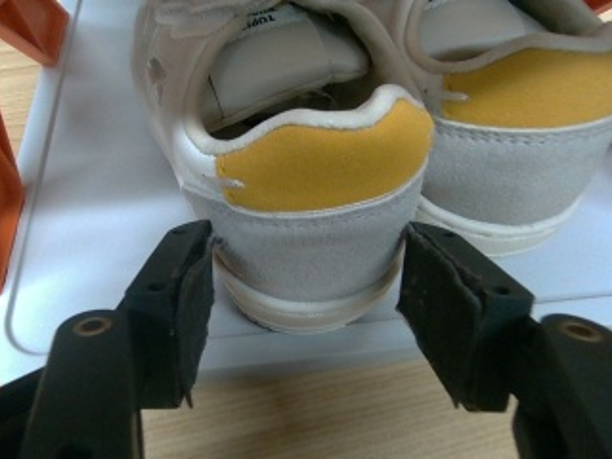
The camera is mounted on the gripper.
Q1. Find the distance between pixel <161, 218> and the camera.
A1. Roughly 5.6 inches from the viewpoint.

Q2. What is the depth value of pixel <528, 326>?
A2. About 2.8 inches.

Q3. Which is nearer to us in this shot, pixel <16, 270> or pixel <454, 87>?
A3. That's pixel <454, 87>.

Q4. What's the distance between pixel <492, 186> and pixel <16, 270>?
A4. Best guess: 5.5 inches.

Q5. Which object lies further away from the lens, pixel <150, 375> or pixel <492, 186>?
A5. Pixel <492, 186>, by depth.

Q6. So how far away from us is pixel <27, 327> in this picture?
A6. Maybe 4.7 inches.

